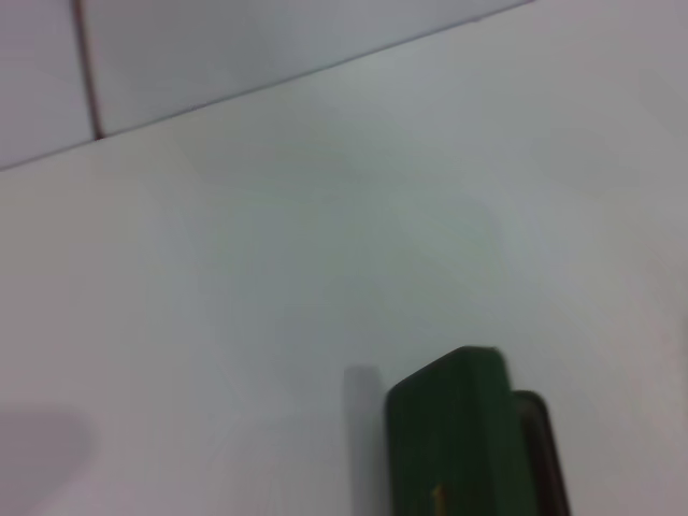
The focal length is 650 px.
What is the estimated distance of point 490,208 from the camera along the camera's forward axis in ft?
1.21

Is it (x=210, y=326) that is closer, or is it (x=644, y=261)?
(x=210, y=326)

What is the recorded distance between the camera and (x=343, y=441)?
292mm

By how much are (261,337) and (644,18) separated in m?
0.37

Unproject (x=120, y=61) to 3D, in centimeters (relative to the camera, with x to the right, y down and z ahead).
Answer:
(-9.9, -9.1, 30.2)

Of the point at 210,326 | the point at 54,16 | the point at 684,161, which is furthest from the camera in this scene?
the point at 684,161

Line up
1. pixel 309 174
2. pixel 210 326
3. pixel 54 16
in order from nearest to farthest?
pixel 54 16
pixel 210 326
pixel 309 174

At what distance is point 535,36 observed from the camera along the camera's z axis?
44.2 cm

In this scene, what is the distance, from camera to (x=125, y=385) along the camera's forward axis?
28.4 centimetres

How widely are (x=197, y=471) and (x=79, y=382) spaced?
63 mm

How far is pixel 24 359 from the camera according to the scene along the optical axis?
11.04 inches

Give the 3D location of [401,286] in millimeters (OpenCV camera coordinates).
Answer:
(33, 13, 334)

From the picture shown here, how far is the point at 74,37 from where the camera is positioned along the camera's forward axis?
0.915 ft

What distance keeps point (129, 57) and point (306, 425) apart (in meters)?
0.19

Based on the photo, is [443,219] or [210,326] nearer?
[210,326]

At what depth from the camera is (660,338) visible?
0.35 metres

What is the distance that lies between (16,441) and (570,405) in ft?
0.82

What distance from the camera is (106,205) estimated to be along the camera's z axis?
0.32m

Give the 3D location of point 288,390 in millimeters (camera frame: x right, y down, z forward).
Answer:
(-22, 59, 298)

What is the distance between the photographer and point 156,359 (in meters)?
0.29

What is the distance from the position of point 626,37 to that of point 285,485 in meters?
0.38

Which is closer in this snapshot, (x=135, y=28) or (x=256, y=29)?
(x=135, y=28)

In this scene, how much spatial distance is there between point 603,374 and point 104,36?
0.940 ft
